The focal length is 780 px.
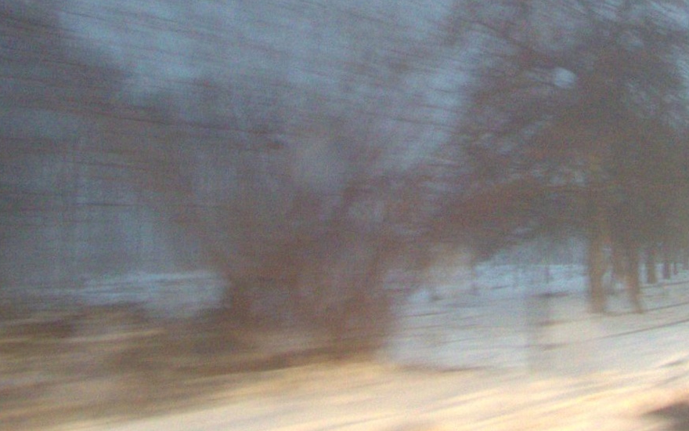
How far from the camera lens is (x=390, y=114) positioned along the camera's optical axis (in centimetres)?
602

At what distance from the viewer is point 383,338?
43.0 ft

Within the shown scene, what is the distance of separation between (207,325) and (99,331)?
986 mm

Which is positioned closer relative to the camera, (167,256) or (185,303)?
(167,256)

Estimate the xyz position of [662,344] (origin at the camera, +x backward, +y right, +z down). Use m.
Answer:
(-8.60, 3.54, 1.38)

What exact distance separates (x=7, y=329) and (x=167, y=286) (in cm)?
126

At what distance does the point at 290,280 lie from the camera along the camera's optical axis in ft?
20.7

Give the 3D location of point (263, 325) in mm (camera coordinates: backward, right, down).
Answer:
(-6299, -656, 856)

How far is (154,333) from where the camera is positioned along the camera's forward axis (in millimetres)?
6654

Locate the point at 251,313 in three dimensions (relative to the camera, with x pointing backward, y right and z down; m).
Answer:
(-6.38, -0.76, 0.77)

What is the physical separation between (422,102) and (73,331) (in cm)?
363

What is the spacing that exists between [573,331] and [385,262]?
6.02m

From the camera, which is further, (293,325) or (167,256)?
(293,325)

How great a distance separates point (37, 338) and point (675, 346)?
6327 mm

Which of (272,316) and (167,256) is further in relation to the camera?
(272,316)

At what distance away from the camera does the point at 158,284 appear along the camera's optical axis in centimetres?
621

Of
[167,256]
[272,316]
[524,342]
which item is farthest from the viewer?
[524,342]

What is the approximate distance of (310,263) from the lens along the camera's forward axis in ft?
20.5

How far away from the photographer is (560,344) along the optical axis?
381 inches

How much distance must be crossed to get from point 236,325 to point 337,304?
2.67 ft

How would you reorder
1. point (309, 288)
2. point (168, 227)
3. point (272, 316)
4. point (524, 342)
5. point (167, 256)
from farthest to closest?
point (524, 342), point (272, 316), point (309, 288), point (168, 227), point (167, 256)

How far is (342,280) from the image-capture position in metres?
6.16

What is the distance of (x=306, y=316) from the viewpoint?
253 inches
